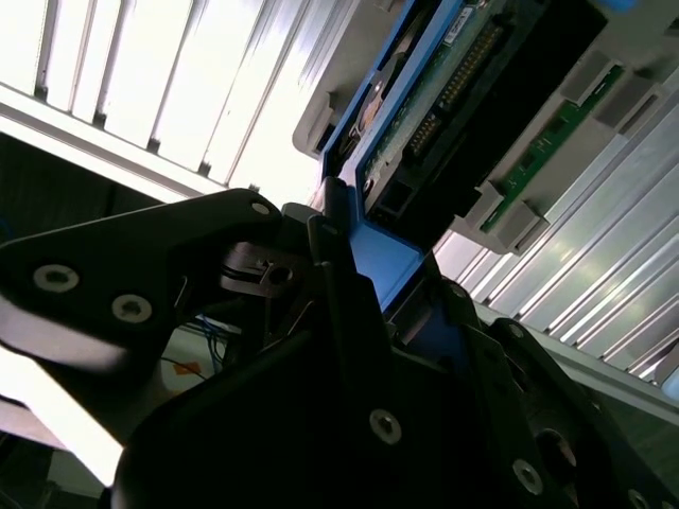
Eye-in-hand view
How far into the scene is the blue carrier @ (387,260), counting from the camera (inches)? 5 in.
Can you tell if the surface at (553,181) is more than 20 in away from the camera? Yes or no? No.
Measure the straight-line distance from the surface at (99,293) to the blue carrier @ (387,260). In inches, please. 3 in.
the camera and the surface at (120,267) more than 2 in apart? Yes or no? Yes.
